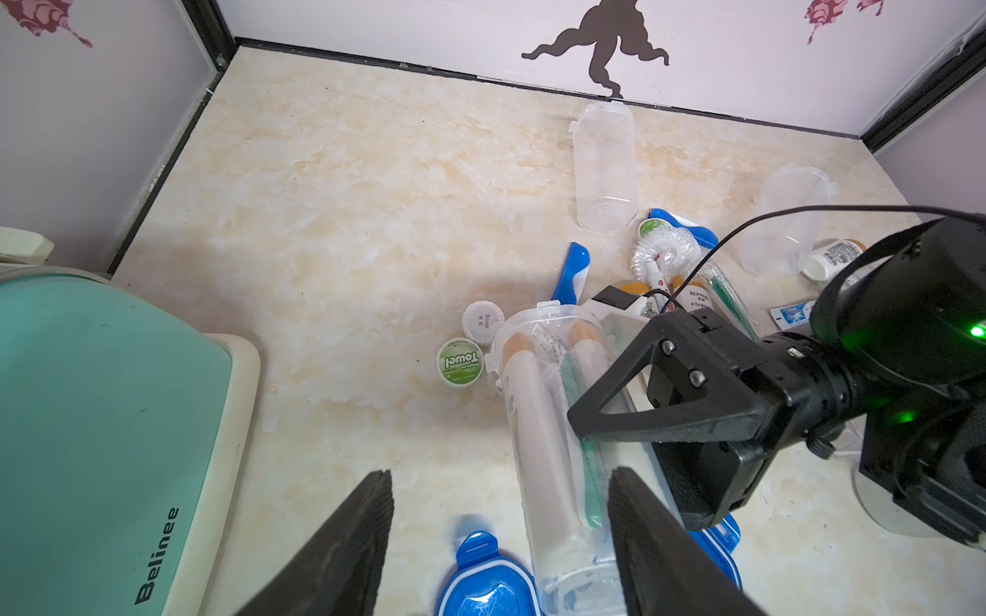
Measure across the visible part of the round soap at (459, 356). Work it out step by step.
True size ≈ 4.7 cm
Edges: (459, 338), (459, 388)
Apparent size = 388 − 338 = 50 px
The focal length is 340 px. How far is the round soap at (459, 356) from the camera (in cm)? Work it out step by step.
Distance = focal length × true size / apparent size = 340 × 4.7 / 50 = 32.0 cm
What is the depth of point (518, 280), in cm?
39.6
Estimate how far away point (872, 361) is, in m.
0.172
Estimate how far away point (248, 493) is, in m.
0.269
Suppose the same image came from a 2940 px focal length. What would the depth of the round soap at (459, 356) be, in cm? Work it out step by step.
Distance = focal length × true size / apparent size = 2940 × 4.7 / 50 = 276.4 cm
